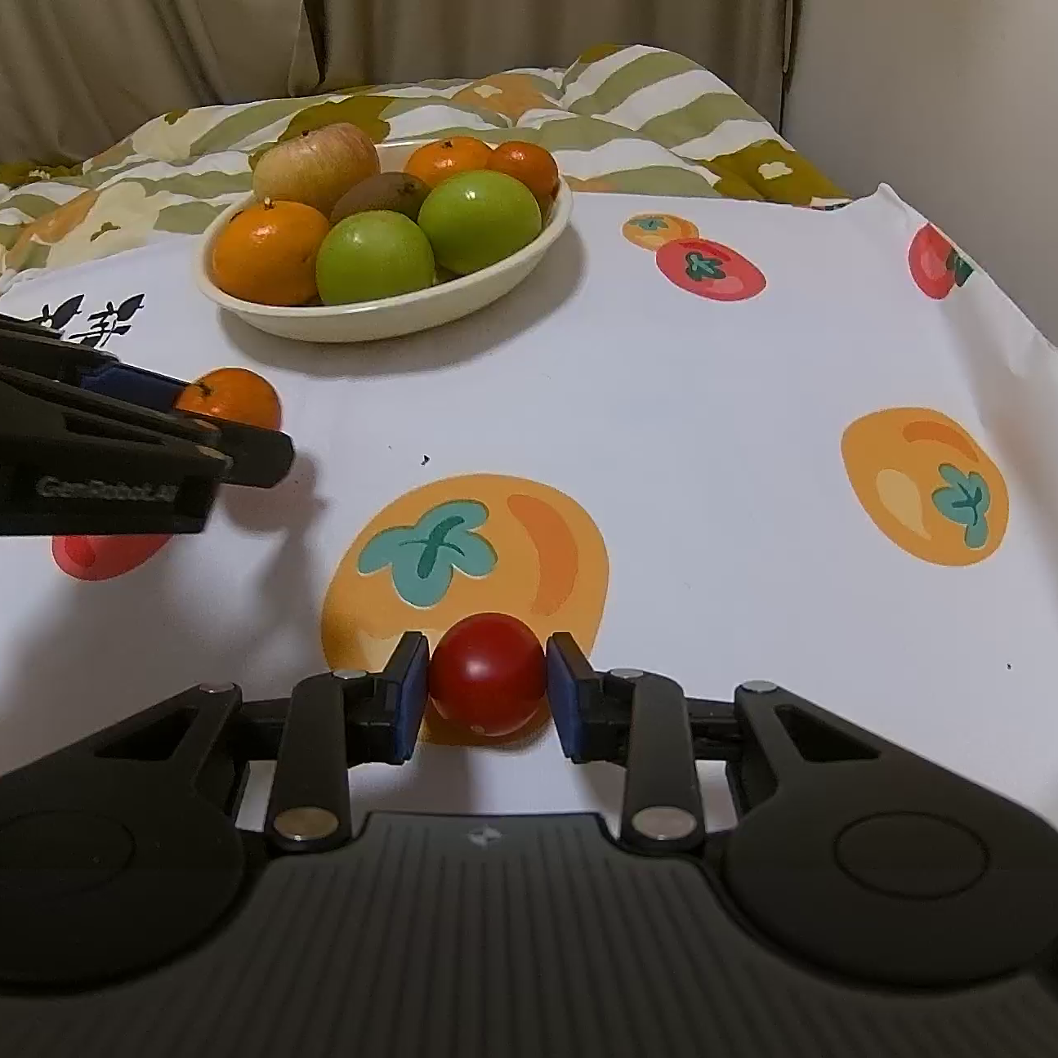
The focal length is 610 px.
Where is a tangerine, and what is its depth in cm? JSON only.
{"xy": [261, 256], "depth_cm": 24.8}
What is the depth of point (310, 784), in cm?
6.5
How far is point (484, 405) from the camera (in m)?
0.242
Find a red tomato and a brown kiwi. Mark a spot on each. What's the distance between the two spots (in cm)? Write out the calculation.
Red tomato: at (488, 665), depth ≈ 13.4 cm
Brown kiwi: at (402, 193), depth ≈ 25.7 cm
Gap in the image plane ≈ 18.5 cm
Depth gap = 25.7 − 13.4 = 12.3 cm
Total distance = √(gap in the image plane² + depth gap²) = √(18.5² + 12.3²) = 22.2 cm
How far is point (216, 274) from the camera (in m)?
0.258
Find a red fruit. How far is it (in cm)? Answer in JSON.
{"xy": [94, 558], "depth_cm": 20.9}
